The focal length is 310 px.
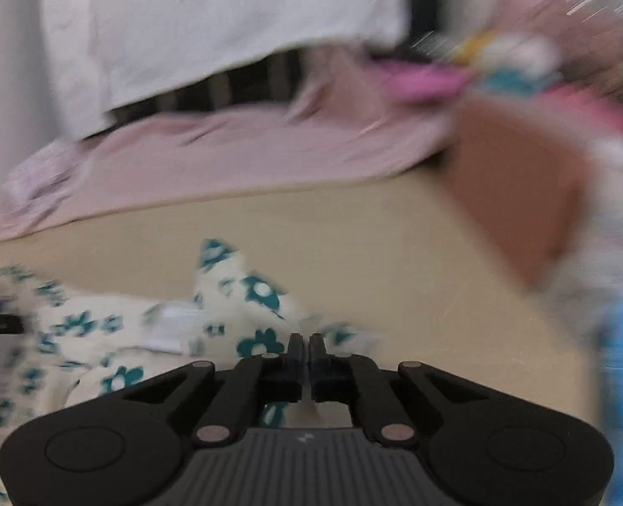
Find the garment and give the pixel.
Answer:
[262, 292]

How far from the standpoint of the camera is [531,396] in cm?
15.0

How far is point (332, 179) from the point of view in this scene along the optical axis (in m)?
0.40

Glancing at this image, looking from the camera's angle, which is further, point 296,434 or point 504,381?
point 504,381

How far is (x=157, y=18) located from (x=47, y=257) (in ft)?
1.59

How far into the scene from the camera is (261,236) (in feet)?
1.04

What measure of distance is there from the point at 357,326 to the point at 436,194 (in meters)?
0.23

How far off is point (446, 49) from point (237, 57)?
1.309ft

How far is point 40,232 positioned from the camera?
1.247 ft

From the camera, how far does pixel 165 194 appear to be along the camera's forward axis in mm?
400

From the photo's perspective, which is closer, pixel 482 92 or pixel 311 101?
pixel 482 92

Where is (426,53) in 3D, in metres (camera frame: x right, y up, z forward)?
(0.218, 0.384, 0.489)

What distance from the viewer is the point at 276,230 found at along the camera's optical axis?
1.067 ft

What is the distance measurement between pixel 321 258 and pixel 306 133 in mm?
336

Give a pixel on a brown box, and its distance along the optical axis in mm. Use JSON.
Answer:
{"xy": [519, 182], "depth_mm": 231}

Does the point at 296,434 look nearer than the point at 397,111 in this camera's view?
Yes

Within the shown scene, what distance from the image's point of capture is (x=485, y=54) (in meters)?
0.26

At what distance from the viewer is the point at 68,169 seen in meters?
0.43

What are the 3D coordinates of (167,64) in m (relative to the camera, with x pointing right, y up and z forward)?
(-0.286, 0.381, 0.507)
